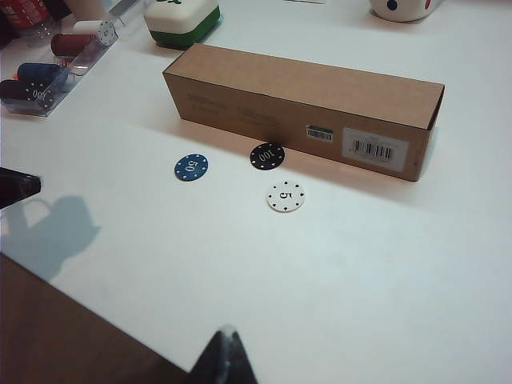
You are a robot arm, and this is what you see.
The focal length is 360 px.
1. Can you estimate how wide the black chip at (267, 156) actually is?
3.8 centimeters.
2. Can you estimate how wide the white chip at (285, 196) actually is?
4.0 centimeters.
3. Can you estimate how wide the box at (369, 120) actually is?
9.1 centimeters.
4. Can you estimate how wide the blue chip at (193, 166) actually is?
3.9 centimeters.
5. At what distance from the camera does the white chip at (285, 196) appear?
36.5 centimeters.
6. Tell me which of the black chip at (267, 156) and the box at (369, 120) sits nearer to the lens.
The box.
